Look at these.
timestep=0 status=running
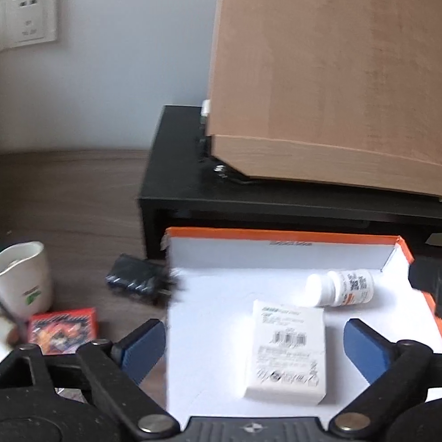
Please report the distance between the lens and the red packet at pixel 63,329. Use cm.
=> 22.1
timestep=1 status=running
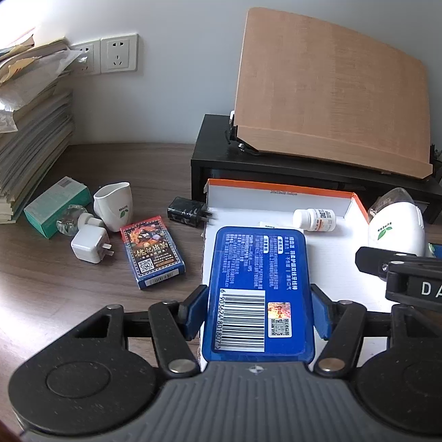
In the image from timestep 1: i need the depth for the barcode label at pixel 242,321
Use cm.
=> 11.9
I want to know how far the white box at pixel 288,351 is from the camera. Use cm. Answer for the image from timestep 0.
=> 23.3
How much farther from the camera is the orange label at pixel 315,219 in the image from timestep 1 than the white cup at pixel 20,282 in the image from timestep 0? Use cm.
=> 13.2
